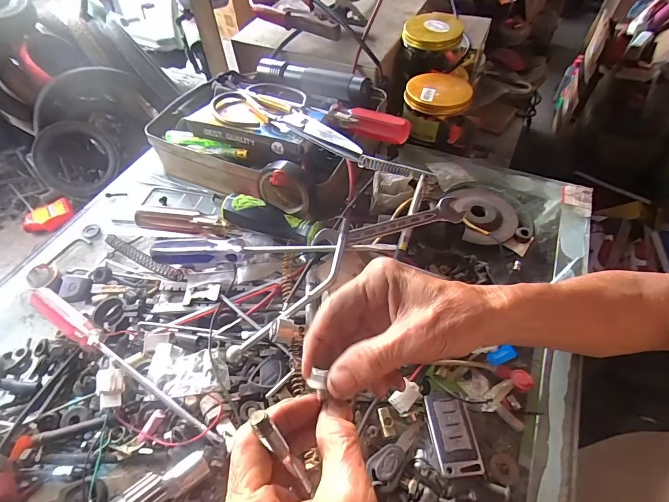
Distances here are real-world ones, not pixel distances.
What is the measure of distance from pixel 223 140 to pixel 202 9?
230 mm

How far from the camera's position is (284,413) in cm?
20.3

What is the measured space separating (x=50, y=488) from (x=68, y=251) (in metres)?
0.233

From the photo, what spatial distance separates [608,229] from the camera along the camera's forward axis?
119.3 cm

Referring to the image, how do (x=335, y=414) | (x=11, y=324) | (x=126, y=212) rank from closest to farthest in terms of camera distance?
(x=335, y=414)
(x=11, y=324)
(x=126, y=212)

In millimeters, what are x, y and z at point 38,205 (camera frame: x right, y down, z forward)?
(-1501, -230, 1880)

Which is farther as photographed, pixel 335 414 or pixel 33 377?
pixel 33 377

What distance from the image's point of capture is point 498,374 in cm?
31.0

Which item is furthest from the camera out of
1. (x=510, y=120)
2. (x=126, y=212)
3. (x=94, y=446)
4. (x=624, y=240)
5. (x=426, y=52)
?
(x=624, y=240)

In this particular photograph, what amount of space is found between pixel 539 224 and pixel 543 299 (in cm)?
18.5

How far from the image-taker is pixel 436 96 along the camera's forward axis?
18.41 inches

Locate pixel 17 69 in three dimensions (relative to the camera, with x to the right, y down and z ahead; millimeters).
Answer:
(-1497, -857, 1751)

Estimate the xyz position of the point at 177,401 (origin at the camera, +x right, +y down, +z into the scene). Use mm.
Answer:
(-122, 118, 290)

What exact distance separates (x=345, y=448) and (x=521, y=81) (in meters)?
0.842

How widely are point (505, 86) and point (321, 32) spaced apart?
456mm

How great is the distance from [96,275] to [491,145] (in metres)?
0.657

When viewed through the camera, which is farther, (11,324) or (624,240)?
(624,240)

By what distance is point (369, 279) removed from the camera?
0.236m

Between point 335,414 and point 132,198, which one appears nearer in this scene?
point 335,414

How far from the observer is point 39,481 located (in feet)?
0.880

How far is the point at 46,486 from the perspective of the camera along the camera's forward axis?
267mm

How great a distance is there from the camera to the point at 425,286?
0.234 metres

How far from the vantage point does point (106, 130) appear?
1.998m
